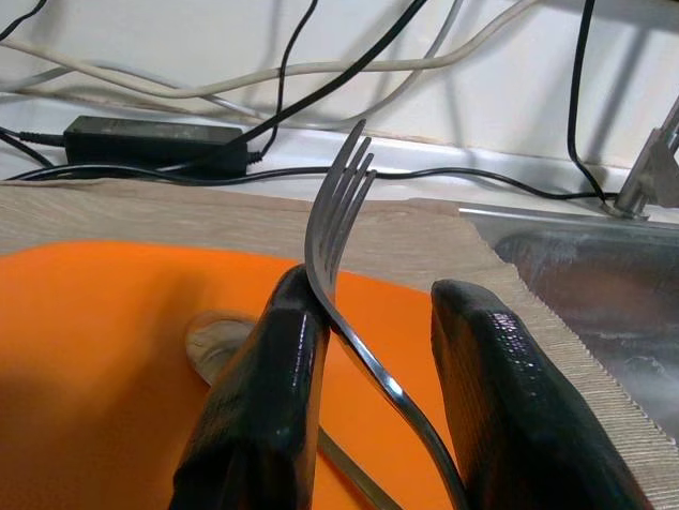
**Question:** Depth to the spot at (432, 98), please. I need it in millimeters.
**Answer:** Approximately 432 millimeters.

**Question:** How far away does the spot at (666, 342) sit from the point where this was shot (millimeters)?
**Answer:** It's roughly 489 millimeters from the lens.

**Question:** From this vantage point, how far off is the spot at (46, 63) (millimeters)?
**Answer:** About 354 millimeters.

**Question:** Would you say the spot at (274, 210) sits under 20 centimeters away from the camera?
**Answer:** no

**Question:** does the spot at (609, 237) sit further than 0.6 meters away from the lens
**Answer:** no

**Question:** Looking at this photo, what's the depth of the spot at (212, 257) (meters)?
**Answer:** It's 0.228 meters away.

